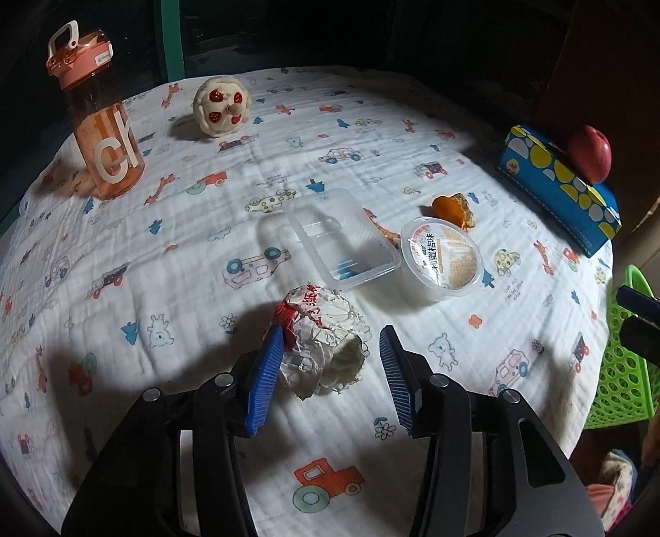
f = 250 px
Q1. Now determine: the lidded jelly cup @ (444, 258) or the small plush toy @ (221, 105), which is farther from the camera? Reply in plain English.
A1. The small plush toy, I'd say.

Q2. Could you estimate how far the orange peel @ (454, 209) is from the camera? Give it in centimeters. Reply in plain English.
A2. Somewhere near 22.1 cm.

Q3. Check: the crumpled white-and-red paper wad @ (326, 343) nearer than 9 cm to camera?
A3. Nope

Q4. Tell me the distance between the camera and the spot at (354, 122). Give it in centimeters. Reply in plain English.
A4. Looks like 34.5 cm.

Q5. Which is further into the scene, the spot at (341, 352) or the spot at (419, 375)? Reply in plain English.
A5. That's the spot at (341, 352).

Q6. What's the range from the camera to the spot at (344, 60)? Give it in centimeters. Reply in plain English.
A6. 50.7 cm, roughly.

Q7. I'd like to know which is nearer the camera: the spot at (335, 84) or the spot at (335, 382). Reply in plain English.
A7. The closer one is the spot at (335, 382).

